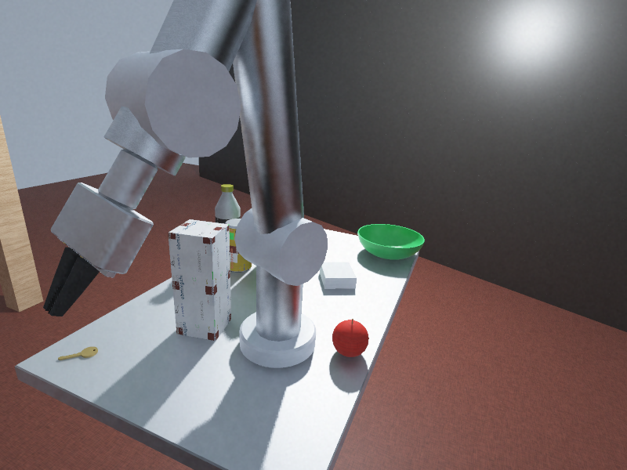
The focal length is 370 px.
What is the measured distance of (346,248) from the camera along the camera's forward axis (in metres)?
1.10

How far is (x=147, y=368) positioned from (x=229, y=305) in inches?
6.90

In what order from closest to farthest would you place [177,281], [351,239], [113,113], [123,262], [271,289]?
[123,262] → [113,113] → [271,289] → [177,281] → [351,239]

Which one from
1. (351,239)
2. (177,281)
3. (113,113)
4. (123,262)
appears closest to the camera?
(123,262)

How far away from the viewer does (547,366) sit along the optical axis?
196.3 cm

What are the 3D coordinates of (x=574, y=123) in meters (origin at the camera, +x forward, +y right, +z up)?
(2.267, 1.601, 0.686)

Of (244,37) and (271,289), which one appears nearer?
(244,37)

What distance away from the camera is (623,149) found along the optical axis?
7.001 ft

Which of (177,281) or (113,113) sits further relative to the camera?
(177,281)

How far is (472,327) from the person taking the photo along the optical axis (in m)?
2.26

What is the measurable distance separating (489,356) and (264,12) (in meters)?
2.09

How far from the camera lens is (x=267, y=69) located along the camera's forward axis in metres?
0.45

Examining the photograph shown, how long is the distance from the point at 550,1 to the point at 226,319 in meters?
2.69

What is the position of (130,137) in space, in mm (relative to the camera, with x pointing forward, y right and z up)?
(365, -181, 97)

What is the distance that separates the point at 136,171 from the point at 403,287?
2.233ft

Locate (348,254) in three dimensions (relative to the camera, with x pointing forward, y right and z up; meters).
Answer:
(1.060, 0.100, -0.057)

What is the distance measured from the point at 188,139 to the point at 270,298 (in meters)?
0.30

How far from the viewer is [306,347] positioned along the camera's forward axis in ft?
2.03

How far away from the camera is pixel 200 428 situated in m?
0.49

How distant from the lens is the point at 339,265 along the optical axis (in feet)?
3.03

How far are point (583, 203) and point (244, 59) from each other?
2.59m

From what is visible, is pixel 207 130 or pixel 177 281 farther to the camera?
pixel 177 281

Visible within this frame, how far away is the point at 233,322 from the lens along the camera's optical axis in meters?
0.72
